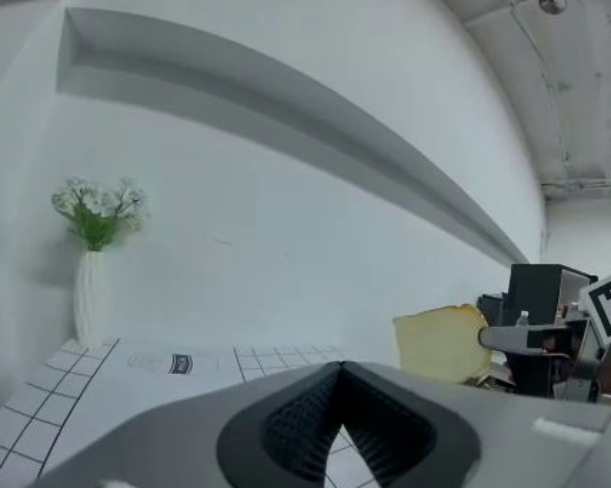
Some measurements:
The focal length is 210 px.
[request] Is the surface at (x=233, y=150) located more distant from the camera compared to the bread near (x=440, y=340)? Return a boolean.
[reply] true
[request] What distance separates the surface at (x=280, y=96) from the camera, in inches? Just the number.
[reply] 22.5
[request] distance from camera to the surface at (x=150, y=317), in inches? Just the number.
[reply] 19.0
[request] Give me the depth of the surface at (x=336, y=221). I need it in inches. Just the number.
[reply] 27.5
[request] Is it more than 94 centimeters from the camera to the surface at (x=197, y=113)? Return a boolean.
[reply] false
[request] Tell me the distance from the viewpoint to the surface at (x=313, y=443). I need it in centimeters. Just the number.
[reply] 7.3
